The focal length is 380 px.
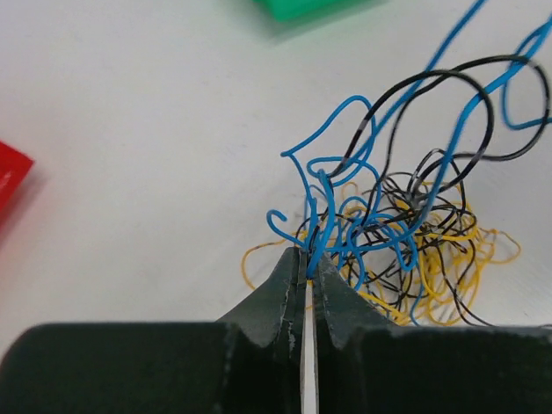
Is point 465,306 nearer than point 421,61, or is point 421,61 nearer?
point 465,306

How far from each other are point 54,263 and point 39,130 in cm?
11.2

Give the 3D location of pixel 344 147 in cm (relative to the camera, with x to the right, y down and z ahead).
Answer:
(5.3, -4.6, 29.2)

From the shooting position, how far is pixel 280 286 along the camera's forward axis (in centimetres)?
10.0

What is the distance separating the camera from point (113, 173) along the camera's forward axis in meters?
0.298

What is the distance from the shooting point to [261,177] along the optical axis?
0.943ft

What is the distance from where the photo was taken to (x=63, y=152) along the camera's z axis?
0.307 m

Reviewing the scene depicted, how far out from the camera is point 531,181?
0.885 feet

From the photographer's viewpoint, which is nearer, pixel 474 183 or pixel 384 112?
pixel 474 183

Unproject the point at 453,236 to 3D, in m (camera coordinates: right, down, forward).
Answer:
(0.125, 0.020, 0.256)

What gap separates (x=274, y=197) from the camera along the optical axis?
28.0cm

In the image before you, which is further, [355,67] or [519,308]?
[355,67]

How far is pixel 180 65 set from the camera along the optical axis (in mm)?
332

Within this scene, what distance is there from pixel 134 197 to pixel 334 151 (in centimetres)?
15.1

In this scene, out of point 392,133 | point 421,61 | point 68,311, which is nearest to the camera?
point 68,311

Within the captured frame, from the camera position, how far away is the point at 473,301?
24.2 centimetres

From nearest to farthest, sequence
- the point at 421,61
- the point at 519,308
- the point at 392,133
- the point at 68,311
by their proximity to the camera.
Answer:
the point at 519,308 < the point at 68,311 < the point at 392,133 < the point at 421,61

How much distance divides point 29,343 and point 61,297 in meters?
0.264

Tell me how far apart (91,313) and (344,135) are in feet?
0.709

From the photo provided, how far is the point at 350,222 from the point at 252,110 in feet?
0.403

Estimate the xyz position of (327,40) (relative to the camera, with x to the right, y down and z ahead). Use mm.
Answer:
(46, -146, 332)

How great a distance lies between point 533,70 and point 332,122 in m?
0.182

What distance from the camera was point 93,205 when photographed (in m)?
0.289
